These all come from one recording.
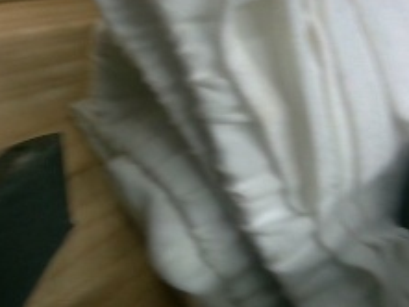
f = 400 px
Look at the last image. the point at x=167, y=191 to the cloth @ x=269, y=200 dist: 2 centimetres
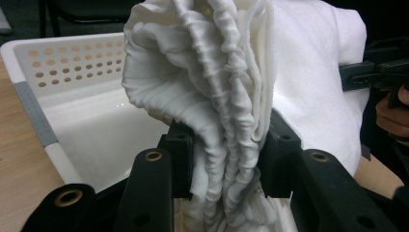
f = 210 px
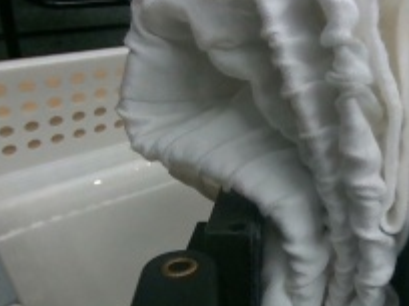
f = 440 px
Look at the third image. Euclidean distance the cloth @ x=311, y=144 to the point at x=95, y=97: 25 centimetres
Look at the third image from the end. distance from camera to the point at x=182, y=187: 8 centimetres
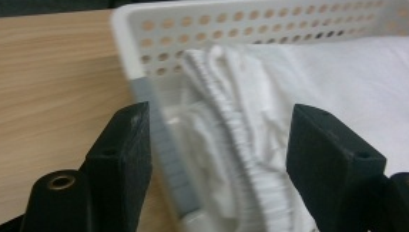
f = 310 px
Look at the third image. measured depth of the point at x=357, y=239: 8 centimetres
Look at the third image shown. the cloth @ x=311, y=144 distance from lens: 8 centimetres
